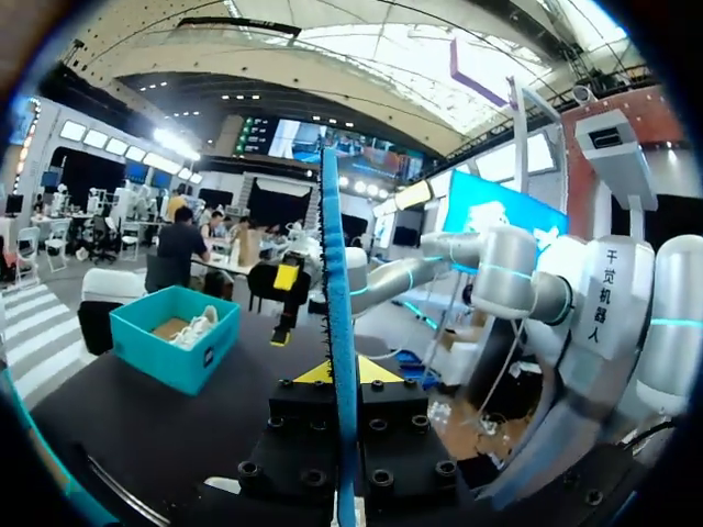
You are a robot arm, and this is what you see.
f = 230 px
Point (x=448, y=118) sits 4.2 m from the camera.
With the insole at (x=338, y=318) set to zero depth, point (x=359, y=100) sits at 4.4 m.
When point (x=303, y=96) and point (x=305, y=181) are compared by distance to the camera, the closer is point (x=303, y=96).
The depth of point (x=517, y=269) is 0.4 m.
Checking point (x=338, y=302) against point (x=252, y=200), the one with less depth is point (x=338, y=302).
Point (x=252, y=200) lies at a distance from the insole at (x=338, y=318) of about 7.2 m.
